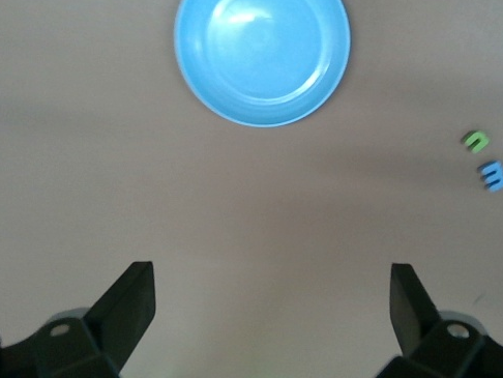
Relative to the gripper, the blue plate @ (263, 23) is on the left.
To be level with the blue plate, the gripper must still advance 0.325 m.
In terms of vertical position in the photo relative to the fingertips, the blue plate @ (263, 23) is further up.
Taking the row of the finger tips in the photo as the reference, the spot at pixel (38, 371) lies below it.
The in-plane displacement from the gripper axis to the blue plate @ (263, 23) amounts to 0.030 m left and 0.165 m up.
